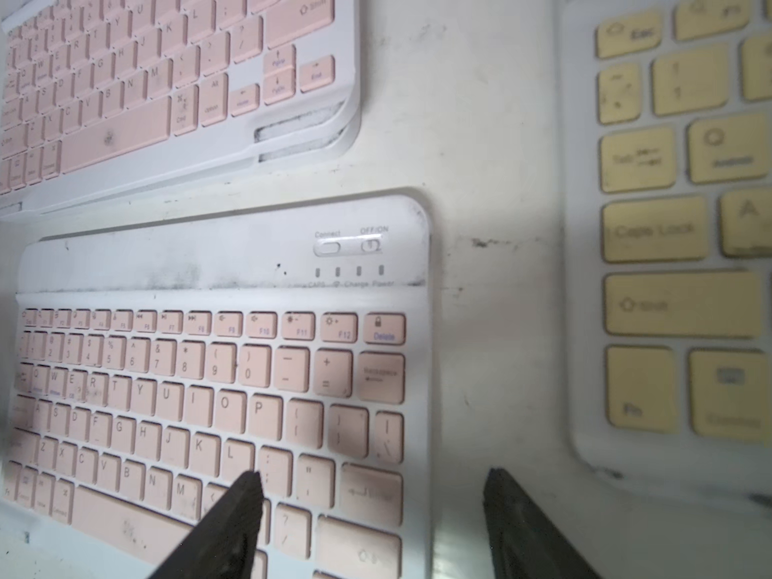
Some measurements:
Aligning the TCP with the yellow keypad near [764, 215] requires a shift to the right.
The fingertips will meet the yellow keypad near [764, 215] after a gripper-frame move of 9.1 cm right, 6.8 cm up and 1.7 cm forward.
